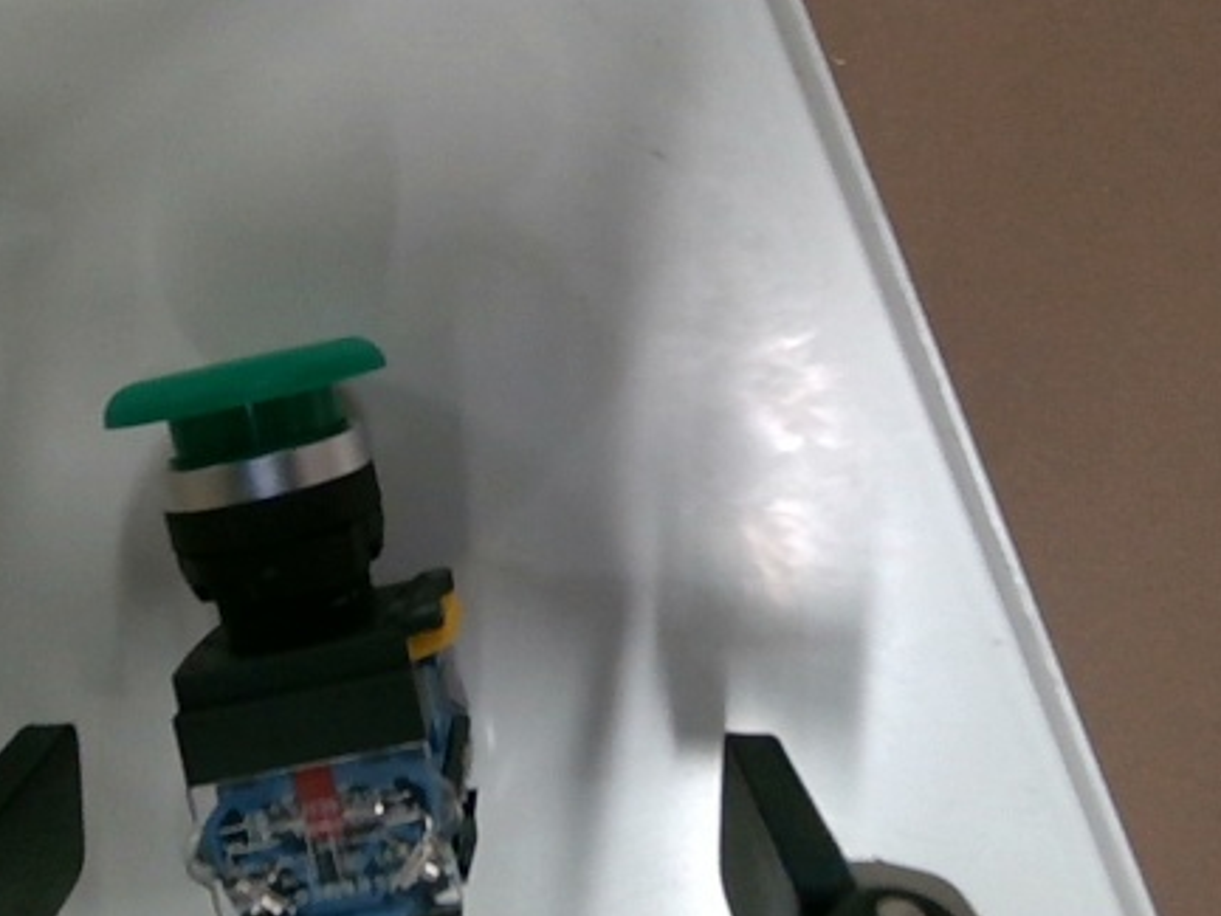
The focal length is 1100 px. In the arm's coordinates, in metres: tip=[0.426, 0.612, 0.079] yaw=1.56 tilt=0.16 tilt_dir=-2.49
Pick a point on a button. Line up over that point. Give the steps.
Button: at (291, 627)
Going straight down, the gripper lands at: (411, 759)
Offset right in the picture ≈ -0.012 m
Offset up in the picture ≈ 0.024 m
Picture right, in the arm's axes = (cos(yaw), sin(yaw)) = (cos(1.56), sin(1.56)) = (0.011, 1.000)
Picture up, in the arm's axes = (-sin(yaw), cos(yaw)) = (-1.000, 0.011)
Move = offset right × picture right + offset up × picture up = -0.012 × (0.011, 1.000) + 0.024 × (-1.000, 0.011) = (-0.024, -0.012) m
Target = tip + move = (0.426, 0.612) + (-0.024, -0.012) = (0.402, 0.600) m
Distance to move = √((-0.024)² + (-0.012)²) = 0.027 m
Lined up before the move (within 0.02 m)? 0.027 ≥ 0.02, so no
